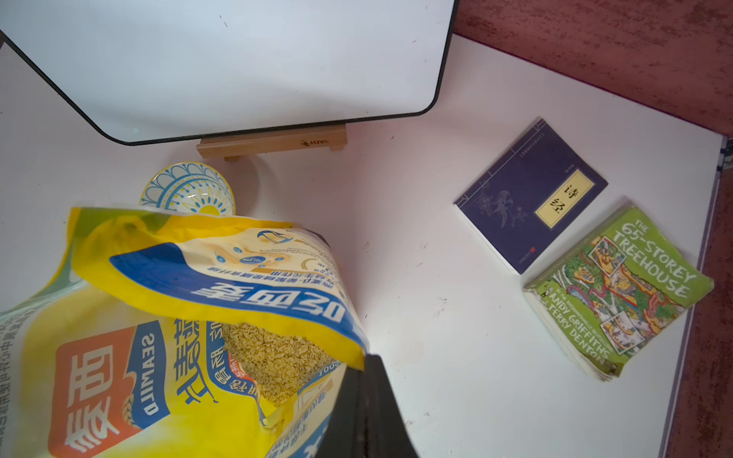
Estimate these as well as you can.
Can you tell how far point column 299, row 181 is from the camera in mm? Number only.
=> 384
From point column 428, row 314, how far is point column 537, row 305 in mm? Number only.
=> 148
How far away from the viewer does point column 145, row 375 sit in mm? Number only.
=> 169
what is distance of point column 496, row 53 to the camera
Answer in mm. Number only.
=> 408
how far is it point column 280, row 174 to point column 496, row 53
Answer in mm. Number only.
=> 383
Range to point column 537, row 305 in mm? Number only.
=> 354
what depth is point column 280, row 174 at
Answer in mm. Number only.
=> 384
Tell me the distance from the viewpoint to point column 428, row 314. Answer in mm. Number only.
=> 369
